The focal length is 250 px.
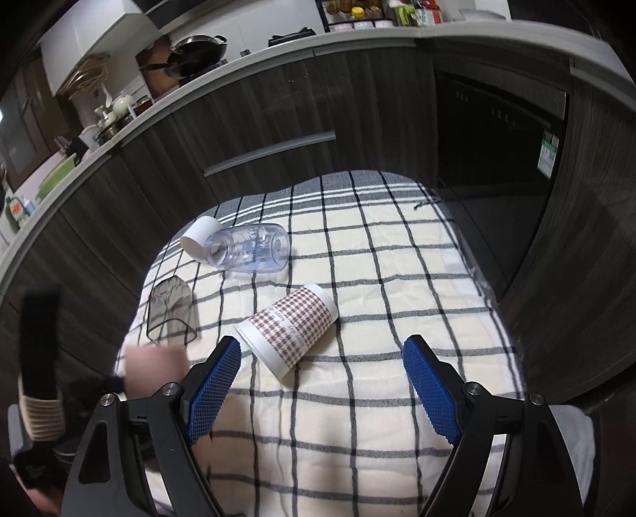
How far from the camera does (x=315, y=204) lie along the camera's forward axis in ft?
1.423

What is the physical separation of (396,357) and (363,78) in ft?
2.888

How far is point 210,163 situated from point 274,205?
675 mm

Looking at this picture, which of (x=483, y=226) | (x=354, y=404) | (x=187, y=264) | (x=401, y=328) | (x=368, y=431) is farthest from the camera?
(x=483, y=226)

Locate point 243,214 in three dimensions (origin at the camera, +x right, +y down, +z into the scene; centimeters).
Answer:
(-16.3, -12.3, 48.0)

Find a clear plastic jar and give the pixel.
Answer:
(248,253)

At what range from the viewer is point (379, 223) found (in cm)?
36.4

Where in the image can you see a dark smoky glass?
(171,314)

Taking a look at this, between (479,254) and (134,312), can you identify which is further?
(134,312)

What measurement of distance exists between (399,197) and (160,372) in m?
0.413

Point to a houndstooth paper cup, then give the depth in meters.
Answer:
[290,330], 0.221 meters

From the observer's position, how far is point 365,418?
7.90 inches

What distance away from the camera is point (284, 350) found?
21.4 cm

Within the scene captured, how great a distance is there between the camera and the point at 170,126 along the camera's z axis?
73.4 centimetres

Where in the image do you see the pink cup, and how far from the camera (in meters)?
(153,368), 0.148 meters

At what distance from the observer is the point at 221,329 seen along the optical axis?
0.309m

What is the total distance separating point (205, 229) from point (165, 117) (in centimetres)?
78.4

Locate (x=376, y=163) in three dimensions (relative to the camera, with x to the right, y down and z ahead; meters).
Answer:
(0.226, -0.458, 0.928)

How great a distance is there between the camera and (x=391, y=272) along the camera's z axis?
11.93 inches

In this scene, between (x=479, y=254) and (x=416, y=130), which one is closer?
(x=479, y=254)

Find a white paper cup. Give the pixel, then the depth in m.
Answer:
(198, 237), 0.365 m

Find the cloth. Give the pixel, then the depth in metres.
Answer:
[397, 278], 0.294 metres

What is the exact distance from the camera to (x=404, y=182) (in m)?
0.420
